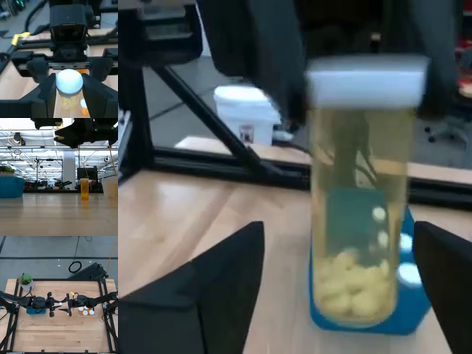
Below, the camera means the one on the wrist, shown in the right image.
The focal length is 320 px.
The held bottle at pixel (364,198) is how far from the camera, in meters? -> 0.073 metres
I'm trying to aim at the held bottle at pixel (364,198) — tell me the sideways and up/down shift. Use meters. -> Right by 0.002 metres / up by 0.026 metres
